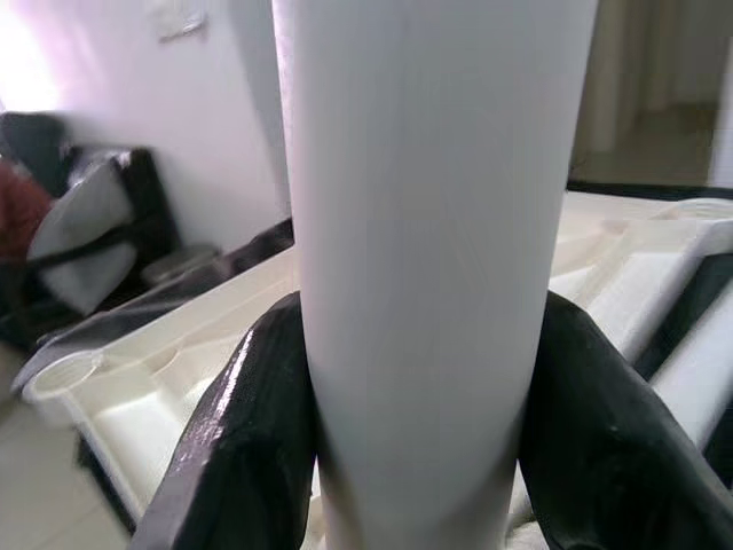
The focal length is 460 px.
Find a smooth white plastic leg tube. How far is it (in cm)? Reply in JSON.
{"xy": [436, 108], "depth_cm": 5.2}
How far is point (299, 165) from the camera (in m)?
0.061
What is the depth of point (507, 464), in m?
0.070
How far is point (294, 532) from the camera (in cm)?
6.0
